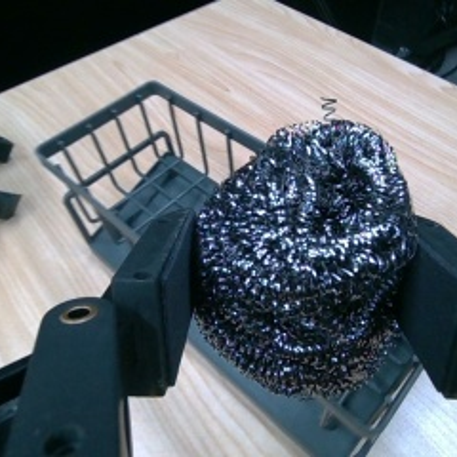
- width of the scourer (centimetres): 4.4
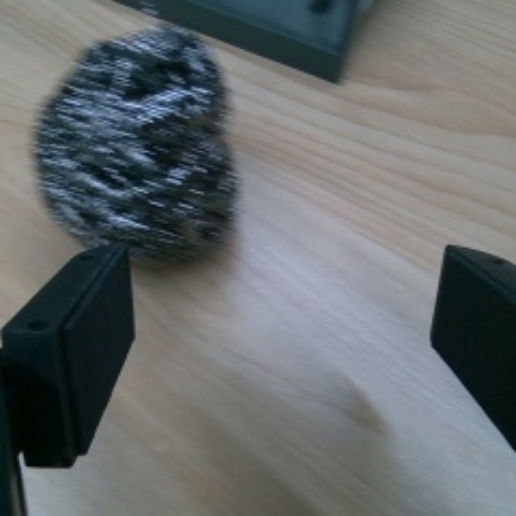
- width of the steel-wool scouring ball (centimetres): 4.8
